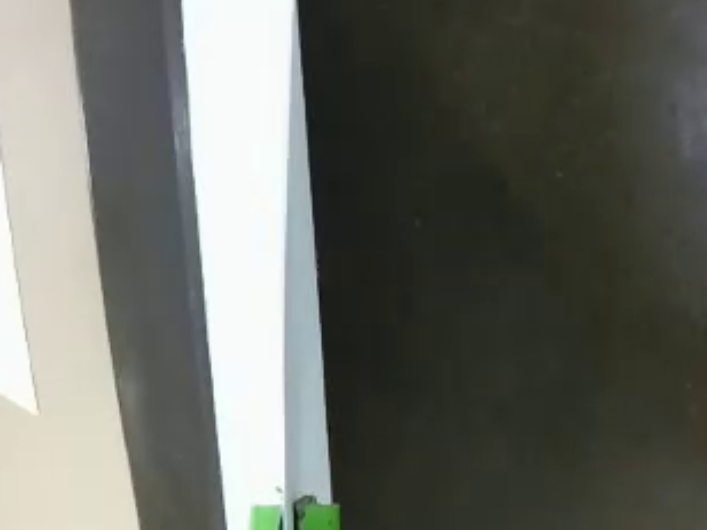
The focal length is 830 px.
what is distance of the surface at (x=492, y=200) to the camera
Report lengths in mm.
Answer:
about 214 millimeters
How much extra depth does the surface at (x=19, y=145) have over the surface at (x=474, y=448)? Report lengths in mm.
Answer:
about 125 millimeters
Work out whether the surface at (x=246, y=388) or the surface at (x=338, y=175) is the more distant one.
Answer:
the surface at (x=246, y=388)
At what distance from the camera does the surface at (x=331, y=102) appear? Report lengths in mm.
Answer:
about 238 millimeters
Give an estimate of the distance between the surface at (x=246, y=388) and the surface at (x=492, y=200). Report lengths in mm.
Answer:
about 123 millimeters
